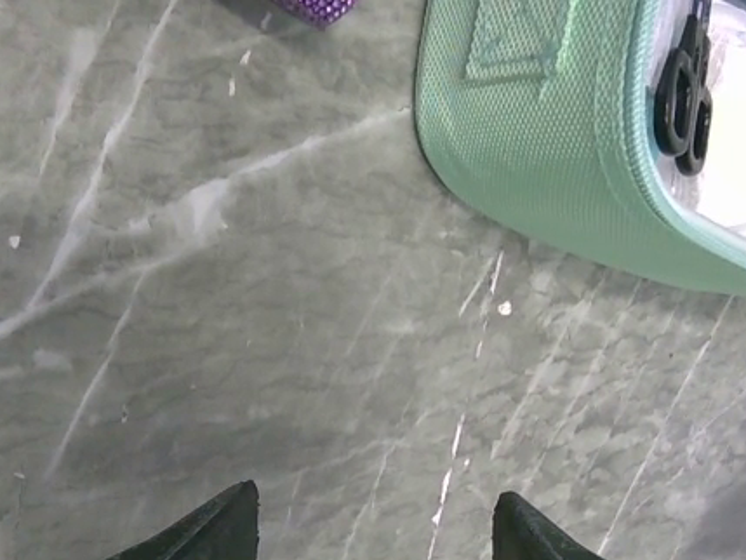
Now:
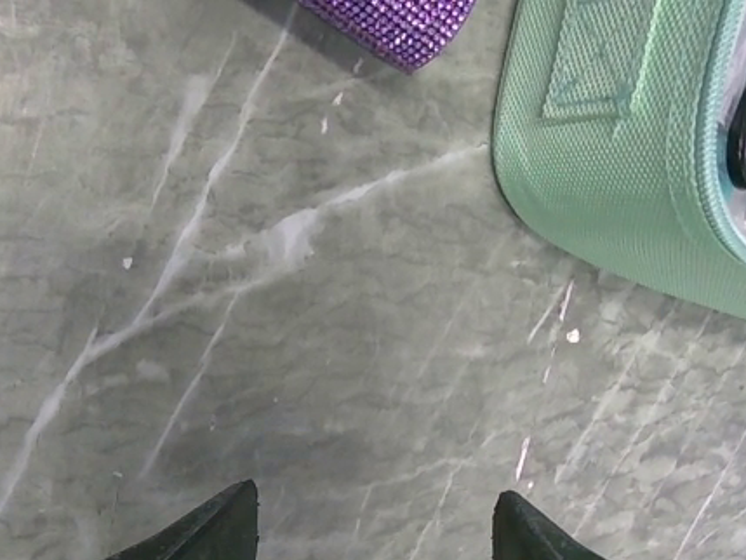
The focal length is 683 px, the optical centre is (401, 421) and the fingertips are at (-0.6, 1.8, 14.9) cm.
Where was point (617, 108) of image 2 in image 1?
[543, 67]
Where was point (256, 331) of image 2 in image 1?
[167, 313]
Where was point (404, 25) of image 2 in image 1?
out of view
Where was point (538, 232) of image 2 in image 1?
[465, 200]
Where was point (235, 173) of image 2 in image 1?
[134, 139]
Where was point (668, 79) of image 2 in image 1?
[594, 36]
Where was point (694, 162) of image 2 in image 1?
[623, 125]
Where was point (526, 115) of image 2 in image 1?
[448, 76]
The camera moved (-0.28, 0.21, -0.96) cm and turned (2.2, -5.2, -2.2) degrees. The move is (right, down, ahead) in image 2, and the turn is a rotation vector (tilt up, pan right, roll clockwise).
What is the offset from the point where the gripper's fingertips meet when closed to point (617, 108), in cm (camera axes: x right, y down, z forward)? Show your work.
Match in image 1: (543, 67)
Lens distortion: small
Without the rotation = (543, 67) rotated by (-2.2, 5.2, 2.2) degrees = (619, 99)
Shift in y = 99 - 108 = -9 px, too small to triangulate
Estimated depth ≈ 17.5 cm
Right of the camera = (x - centre x) · depth / focal length = (617 - 401) · 17.5 / 683 = 5.5 cm
Down from the camera = (y - centre y) · depth / focal length = (108 - 421) · 17.5 / 683 = -8.0 cm
From the fingertips = (right, down, depth) - fingertips = (5.5, -8.0, 17.5) - (-0.6, 1.8, 14.9) = (6.1, -9.8, 2.6) cm
Between the fingers? no
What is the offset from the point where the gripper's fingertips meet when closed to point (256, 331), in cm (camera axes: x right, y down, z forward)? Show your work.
Match in image 1: (167, 313)
Lens distortion: small
Without the rotation = (167, 313) rotated by (-2.2, 5.2, 2.2) degrees = (239, 335)
Shift in x = 239 - 256 = -17 px
Pixels from centre = 239 - 401 = -162 px
Depth = (focal length · move right - pixels from centre · move ahead) / shift = (683 · (-0.28) - (-162) · (-0.96)) / (-17) = (-191.24 - 155.52) / (-17) = -346.76 / (-17) = 20.4 cm
Right of the camera = (x - centre x) · depth / focal length = (256 - 401) · 20.4 / 683 = -4.3 cm
Down from the camera = (y - centre y) · depth / focal length = (331 - 421) · 20.4 / 683 = -2.7 cm
From the fingertips = (right, down, depth) - fingertips = (-4.3, -2.7, 20.4) - (-0.6, 1.8, 14.9) = (-3.7, -4.5, 5.5) cm
Between the fingers? no
